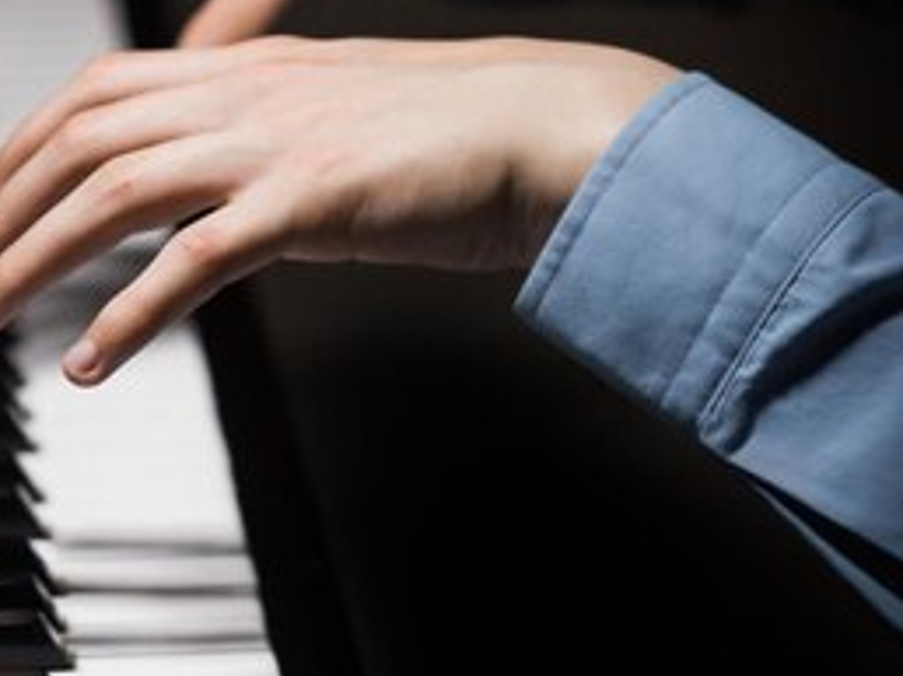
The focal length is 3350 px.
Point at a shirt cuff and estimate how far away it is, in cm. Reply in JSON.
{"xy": [687, 250], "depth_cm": 74.6}
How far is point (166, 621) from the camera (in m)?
0.752
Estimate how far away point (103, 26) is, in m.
0.946
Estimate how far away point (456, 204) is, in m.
0.753
